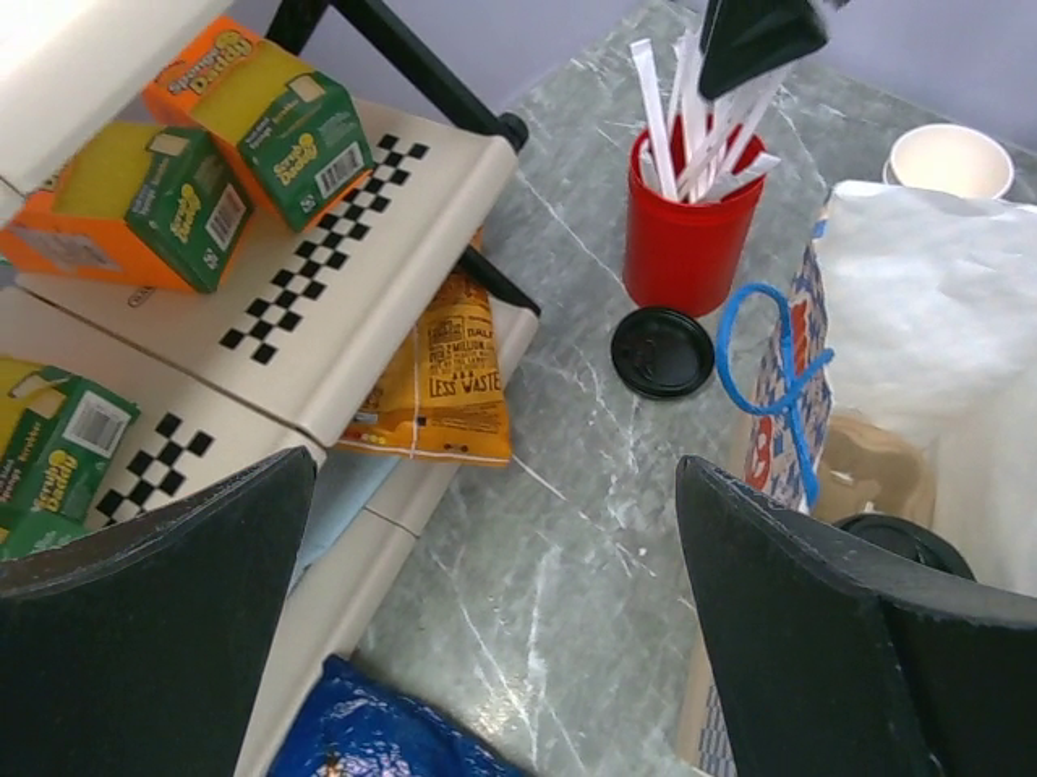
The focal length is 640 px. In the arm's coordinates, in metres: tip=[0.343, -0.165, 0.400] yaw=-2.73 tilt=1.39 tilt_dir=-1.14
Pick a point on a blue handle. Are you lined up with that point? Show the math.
Blue handle: pixel (786, 405)
Going straight down, the gripper lands at: (568, 658)
Offset right in the image ≈ 0.098 m
Offset up in the image ≈ 0.058 m
Image right, in the arm's axes = (cos(yaw), sin(yaw)) = (cos(-2.73), sin(-2.73)) = (-0.916, -0.400)
Image up, in the arm's axes = (-sin(yaw), cos(yaw)) = (0.400, -0.916)
Move = offset right · image right + offset up · image up = 0.098 · (-0.916, -0.400) + 0.058 · (0.400, -0.916) = (-0.067, -0.092) m
New position = tip + move = (0.343, -0.165) + (-0.067, -0.092) = (0.276, -0.257) m
Length of the move = √((-0.067)² + (-0.092)²) = 0.114 m
Lined up (within 0.02 m)? 0.114 ≥ 0.02, so no
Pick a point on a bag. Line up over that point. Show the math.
Bag: pixel (916, 282)
Going straight down, the gripper lands at: (568, 658)
Offset right in the image ≈ 0.214 m
Offset up in the image ≈ 0.177 m
Image right, in the arm's axes = (cos(yaw), sin(yaw)) = (cos(-2.73), sin(-2.73)) = (-0.916, -0.400)
Image up, in the arm's axes = (-sin(yaw), cos(yaw)) = (0.400, -0.916)
Move = offset right · image right + offset up · image up = 0.214 · (-0.916, -0.400) + 0.177 · (0.400, -0.916) = (-0.125, -0.248) m
New position = tip + move = (0.343, -0.165) + (-0.125, -0.248) = (0.218, -0.413) m
Length of the move = √((-0.125)² + (-0.248)²) = 0.278 m
Already lined up (within 0.02 m)? 0.278 ≥ 0.02, so no
